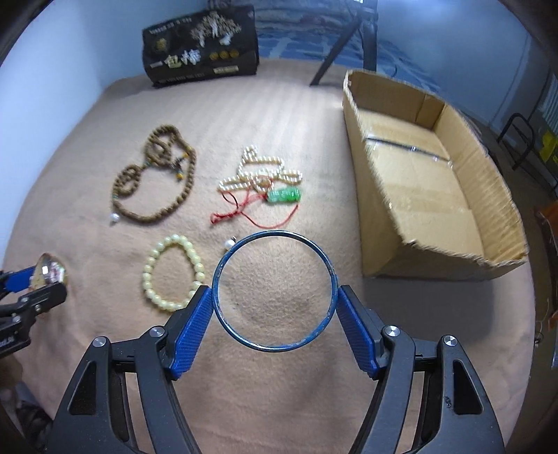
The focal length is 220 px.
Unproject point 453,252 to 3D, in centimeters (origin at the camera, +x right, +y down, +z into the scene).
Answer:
(9.8, 1.1, 8.6)

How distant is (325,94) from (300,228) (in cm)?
25.0

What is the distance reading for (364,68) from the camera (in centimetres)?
21.9

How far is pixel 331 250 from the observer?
0.528 ft

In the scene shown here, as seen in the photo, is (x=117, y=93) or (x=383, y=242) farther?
(x=117, y=93)

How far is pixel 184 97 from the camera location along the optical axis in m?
0.292

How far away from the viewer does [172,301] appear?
0.473 ft

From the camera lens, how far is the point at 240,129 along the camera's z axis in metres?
0.235

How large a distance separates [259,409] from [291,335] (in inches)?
2.34

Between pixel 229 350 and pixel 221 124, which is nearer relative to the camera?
pixel 229 350

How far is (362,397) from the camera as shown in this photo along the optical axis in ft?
0.358

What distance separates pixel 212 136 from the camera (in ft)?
0.759

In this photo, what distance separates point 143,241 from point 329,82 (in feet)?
1.240

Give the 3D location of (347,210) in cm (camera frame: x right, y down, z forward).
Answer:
(6.3, -1.9, 17.8)

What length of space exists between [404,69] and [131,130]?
0.779 meters

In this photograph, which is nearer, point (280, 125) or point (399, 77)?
point (280, 125)

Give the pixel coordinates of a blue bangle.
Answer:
(274,291)

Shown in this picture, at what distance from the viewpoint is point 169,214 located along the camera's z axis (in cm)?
17.9
